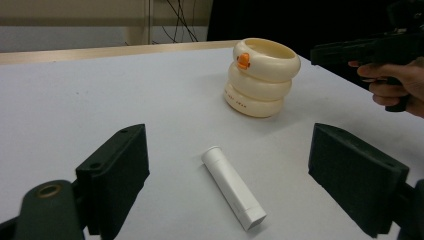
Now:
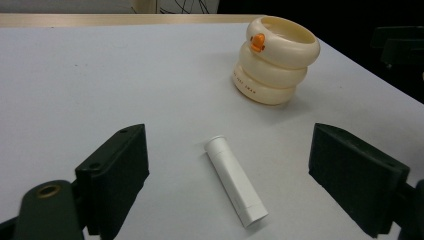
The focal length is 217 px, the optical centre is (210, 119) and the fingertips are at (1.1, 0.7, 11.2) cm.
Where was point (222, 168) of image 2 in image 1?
[220, 175]
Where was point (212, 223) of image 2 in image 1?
[213, 228]
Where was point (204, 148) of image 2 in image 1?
[201, 159]
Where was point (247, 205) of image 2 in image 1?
[246, 207]
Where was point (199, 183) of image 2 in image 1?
[198, 192]
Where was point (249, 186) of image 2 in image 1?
[246, 190]
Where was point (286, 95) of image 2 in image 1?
[275, 107]
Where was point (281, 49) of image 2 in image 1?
[265, 65]
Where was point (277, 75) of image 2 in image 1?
[265, 89]
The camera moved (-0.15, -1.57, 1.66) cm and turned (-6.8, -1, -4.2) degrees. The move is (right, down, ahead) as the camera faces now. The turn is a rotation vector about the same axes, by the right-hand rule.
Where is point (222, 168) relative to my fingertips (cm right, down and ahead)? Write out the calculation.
In image 1: (220, 175)
Lens distortion: small
With the camera's turn undone = (220, 175) rotated by (6.8, 1, 4.2) degrees = (220, 149)
Parallax in y = 149 − 168 = -19 px
Pixels from centre = 149 − 119 = 30 px
Depth = (focal length × move down − pixels from centre × move ahead) / parallax = (217 × (-1.57) − 30 × 1.66) / (-19) = (-340.69 − 49.8) / (-19) = -390.49 / (-19) = 20.6 cm
Right of the camera = (x − centre x) × depth / focal length = (222 − 210) × 20.6 / 217 = 1.1 cm
Down from the camera = (y − centre y) × depth / focal length = (168 − 119) × 20.6 / 217 = 4.7 cm
Offset = (right, down, depth) − fingertips = (1.1, 4.7, 20.6) − (1.1, 0.7, 11.2) = (0.0, 4.0, 9.4) cm
Between the fingers? no
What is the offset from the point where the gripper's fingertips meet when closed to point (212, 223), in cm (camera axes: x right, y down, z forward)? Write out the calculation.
In image 1: (213, 228)
Lens distortion: small
With the camera's turn undone = (213, 228) rotated by (6.8, 1, 4.2) degrees = (210, 198)
Parallax in y = 198 − 223 = -25 px
Pixels from centre = 198 − 119 = 79 px
Depth = (focal length × move down − pixels from centre × move ahead) / parallax = (217 × (-1.57) − 79 × 1.66) / (-25) = (-340.69 − 131.14) / (-25) = -471.83 / (-25) = 18.9 cm
Right of the camera = (x − centre x) × depth / focal length = (212 − 210) × 18.9 / 217 = 0.2 cm
Down from the camera = (y − centre y) × depth / focal length = (223 − 119) × 18.9 / 217 = 9.1 cm
Offset = (right, down, depth) − fingertips = (0.2, 9.1, 18.9) − (1.1, 0.7, 11.2) = (-0.9, 8.4, 7.7) cm
Between the fingers? no
